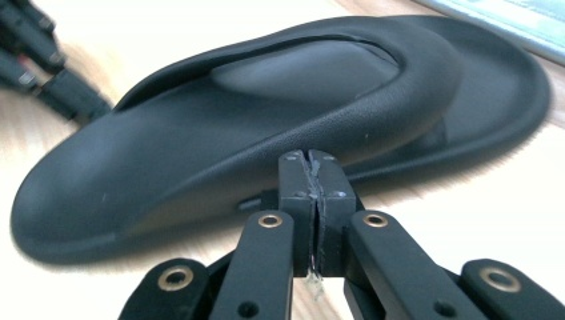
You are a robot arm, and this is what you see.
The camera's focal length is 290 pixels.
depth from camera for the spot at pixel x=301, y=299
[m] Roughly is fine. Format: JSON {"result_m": 0.12}
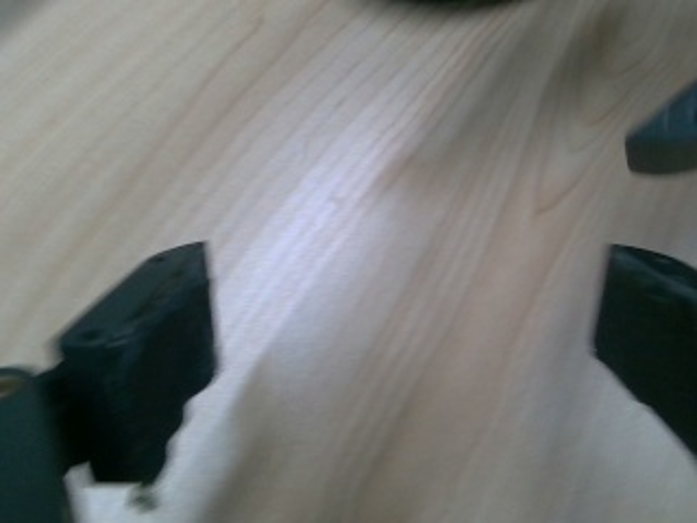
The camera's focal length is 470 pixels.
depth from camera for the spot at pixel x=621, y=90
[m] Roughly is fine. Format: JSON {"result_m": 0.18}
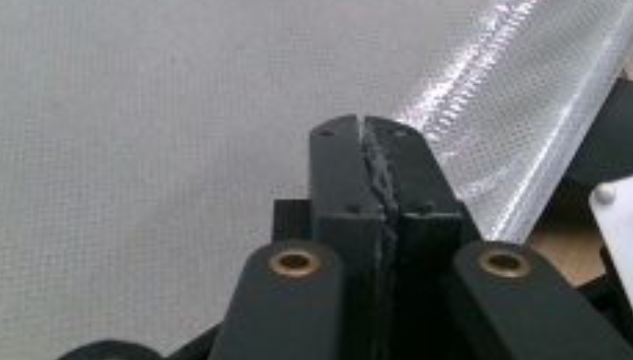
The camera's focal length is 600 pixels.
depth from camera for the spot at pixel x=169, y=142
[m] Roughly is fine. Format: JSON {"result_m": 0.14}
